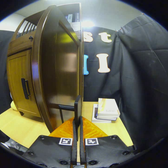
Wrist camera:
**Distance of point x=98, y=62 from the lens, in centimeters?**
94.0cm

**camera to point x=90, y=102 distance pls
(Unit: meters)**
0.815m

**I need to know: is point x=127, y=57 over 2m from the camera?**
no

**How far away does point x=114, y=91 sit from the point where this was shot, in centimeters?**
98.7cm

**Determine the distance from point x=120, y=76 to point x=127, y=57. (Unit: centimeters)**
31.2cm

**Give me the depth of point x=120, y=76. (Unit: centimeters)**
93.1cm

